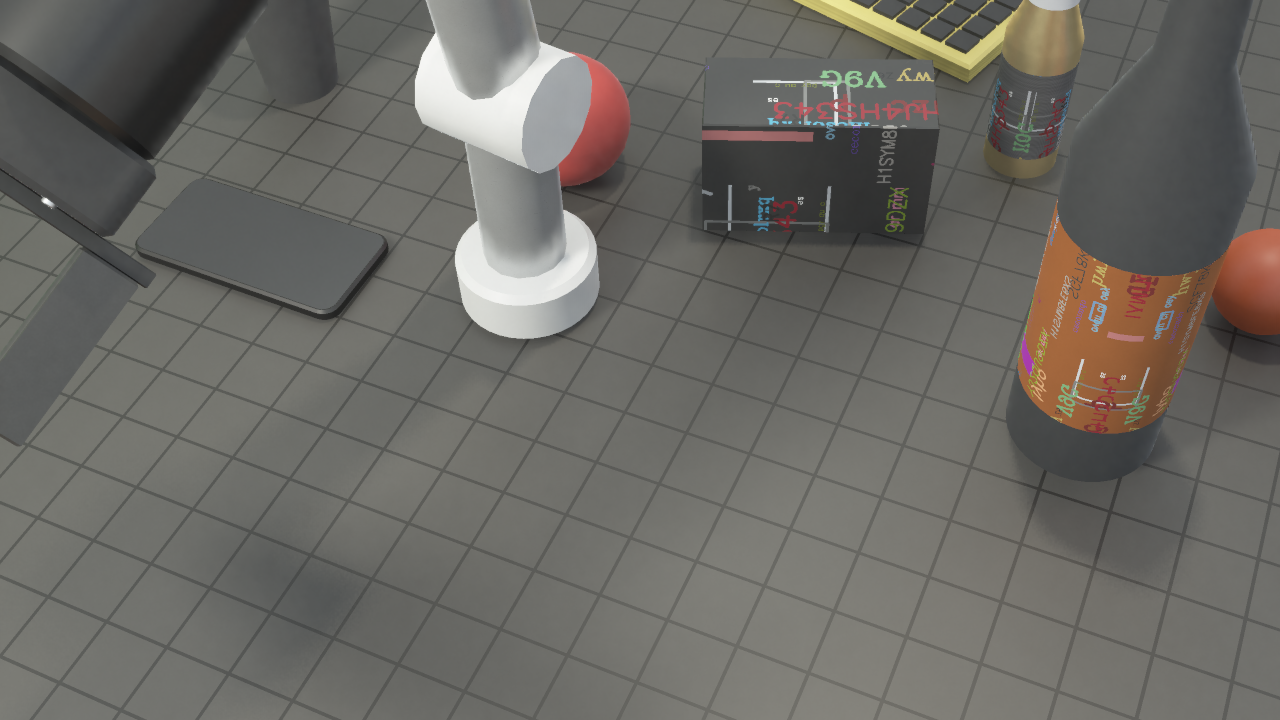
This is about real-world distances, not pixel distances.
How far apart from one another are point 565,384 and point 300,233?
0.20 m

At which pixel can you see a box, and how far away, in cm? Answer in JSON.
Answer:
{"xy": [818, 144], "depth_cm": 81.1}

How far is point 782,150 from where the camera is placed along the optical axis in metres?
0.82

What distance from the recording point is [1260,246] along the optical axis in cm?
76.7

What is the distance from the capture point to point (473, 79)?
69.3 cm

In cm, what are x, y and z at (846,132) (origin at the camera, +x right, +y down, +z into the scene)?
(11.3, -12.4, 80.3)

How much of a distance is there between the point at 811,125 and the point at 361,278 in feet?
0.88

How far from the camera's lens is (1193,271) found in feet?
2.06

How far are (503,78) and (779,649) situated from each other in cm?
29.7

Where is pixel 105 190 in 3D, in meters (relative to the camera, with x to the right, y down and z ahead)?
(-0.168, -0.053, 0.463)

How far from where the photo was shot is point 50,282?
860 millimetres

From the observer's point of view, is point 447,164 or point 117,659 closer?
point 117,659

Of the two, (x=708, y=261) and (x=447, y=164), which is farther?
(x=447, y=164)

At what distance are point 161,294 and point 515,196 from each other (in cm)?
23.8

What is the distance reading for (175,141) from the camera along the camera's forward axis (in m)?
0.94

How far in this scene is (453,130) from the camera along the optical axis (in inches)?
28.58

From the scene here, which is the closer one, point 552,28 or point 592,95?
point 592,95

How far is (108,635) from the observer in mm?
705
